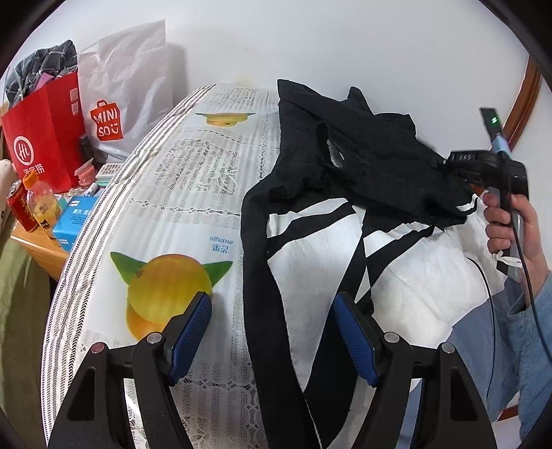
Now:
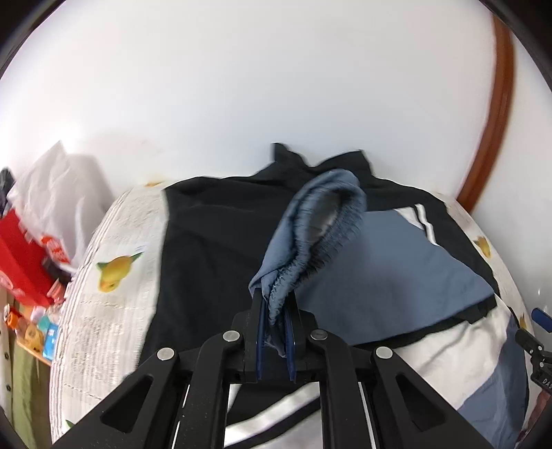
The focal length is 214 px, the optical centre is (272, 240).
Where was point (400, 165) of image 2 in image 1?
[433, 138]
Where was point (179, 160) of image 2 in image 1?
[273, 73]
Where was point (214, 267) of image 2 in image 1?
[328, 136]
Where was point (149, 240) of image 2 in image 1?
[256, 111]
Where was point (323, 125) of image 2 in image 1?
[389, 87]
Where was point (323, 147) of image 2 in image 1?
[385, 103]
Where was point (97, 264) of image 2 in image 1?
[196, 113]
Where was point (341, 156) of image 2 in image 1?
[396, 114]
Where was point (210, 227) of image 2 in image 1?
[323, 112]
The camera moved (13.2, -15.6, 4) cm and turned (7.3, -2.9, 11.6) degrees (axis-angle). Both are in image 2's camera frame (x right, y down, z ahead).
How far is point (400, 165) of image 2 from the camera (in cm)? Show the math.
In image 1: (433, 138)
Lens distortion: too large to triangulate
Depth by eye ≈ 41.5 cm
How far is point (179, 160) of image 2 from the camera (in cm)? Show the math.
In image 1: (273, 73)
Lens distortion: too large to triangulate
Depth by eye ≈ 36.1 cm
